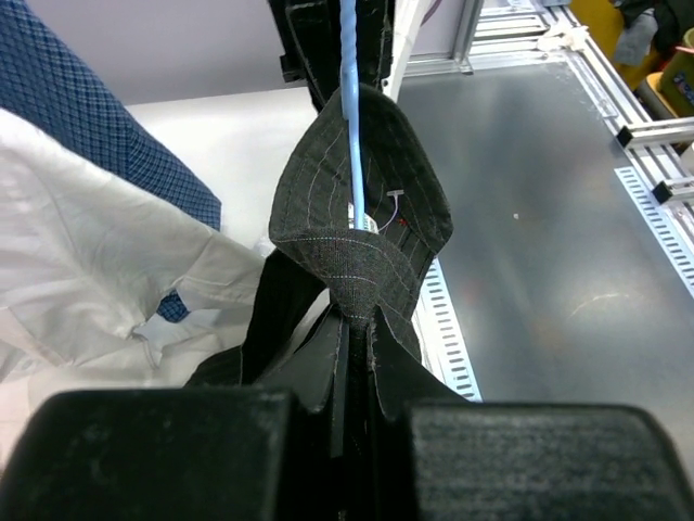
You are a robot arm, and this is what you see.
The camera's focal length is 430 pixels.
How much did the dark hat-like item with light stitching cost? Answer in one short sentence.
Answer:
The photo can't tell us what it cost.
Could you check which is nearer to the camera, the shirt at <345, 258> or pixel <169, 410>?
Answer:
Pixel <169, 410>
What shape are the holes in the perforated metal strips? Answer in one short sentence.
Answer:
The holes are narrow, elongated slots.
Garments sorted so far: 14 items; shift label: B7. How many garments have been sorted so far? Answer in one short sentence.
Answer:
So far, 14 items have been sorted.
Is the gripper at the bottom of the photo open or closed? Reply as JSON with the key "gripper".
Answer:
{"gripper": "closed"}
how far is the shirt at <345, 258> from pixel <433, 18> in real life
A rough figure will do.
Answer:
796 mm
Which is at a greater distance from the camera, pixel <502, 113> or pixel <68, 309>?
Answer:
Pixel <502, 113>
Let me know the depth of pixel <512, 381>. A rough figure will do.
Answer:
525 mm
